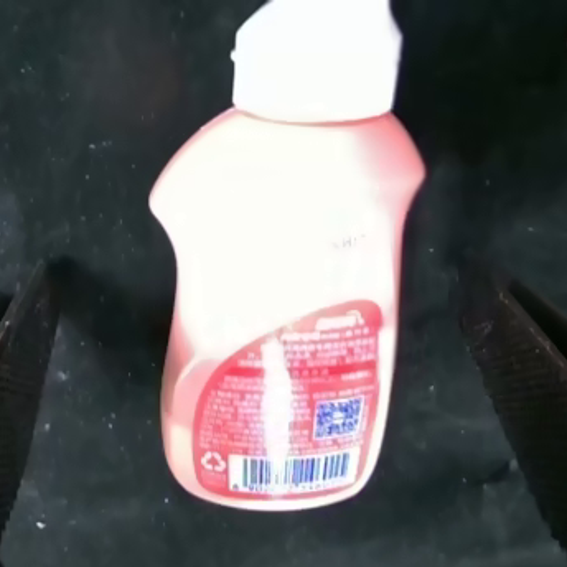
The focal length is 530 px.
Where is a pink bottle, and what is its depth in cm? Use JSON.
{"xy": [279, 313], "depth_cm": 10.1}
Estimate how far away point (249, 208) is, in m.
0.094
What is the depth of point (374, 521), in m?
0.173
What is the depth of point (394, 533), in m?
0.177
